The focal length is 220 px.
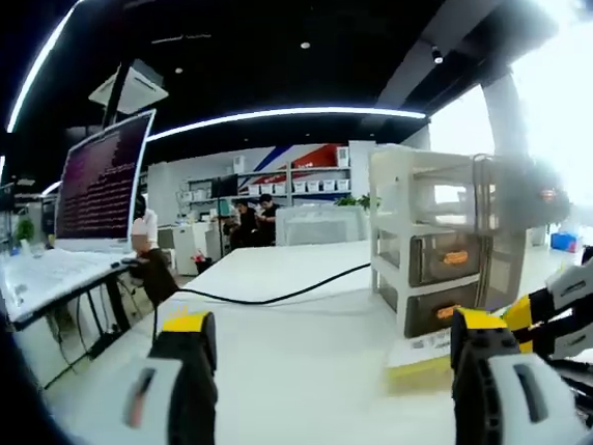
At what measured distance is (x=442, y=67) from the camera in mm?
1960

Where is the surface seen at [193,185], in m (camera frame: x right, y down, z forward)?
(-2.468, -0.866, 4.736)

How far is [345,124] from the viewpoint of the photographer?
177.78 inches

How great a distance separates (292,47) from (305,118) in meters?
2.220

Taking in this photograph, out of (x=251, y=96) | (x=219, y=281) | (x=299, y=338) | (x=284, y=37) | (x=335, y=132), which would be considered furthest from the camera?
(x=335, y=132)

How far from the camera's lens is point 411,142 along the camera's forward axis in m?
4.431

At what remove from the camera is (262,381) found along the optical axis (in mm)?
184

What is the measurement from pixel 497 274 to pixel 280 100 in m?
3.999

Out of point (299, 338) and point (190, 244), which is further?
point (190, 244)

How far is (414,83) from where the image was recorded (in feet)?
8.153

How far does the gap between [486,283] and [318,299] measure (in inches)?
11.53

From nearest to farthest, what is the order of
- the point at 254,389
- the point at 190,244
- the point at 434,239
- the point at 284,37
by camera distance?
1. the point at 254,389
2. the point at 434,239
3. the point at 284,37
4. the point at 190,244

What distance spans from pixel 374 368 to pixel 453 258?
0.153 m

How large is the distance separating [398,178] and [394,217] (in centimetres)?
5.1

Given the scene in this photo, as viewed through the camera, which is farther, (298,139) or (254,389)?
(298,139)

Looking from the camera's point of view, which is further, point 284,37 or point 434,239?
point 284,37

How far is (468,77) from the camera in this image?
1897mm

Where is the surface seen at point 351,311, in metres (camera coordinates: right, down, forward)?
(0.088, 0.147, 0.330)

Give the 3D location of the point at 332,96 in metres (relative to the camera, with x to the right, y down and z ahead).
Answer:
(0.571, -2.220, 3.380)

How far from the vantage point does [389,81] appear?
102.05 inches

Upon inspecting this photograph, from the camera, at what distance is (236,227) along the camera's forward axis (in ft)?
12.434

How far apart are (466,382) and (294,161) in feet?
17.548

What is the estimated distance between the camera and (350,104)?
3588 millimetres
